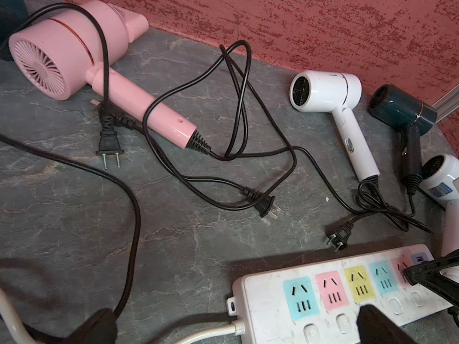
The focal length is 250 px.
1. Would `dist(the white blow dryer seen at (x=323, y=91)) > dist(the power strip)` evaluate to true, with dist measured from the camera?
yes
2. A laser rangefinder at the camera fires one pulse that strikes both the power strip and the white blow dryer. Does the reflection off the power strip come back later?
no
